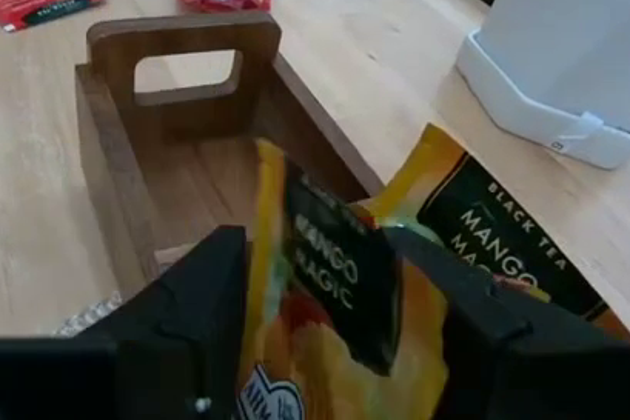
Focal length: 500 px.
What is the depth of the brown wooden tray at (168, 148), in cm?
18.2
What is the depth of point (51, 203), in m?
0.193
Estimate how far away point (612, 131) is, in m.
0.271
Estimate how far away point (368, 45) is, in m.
0.335
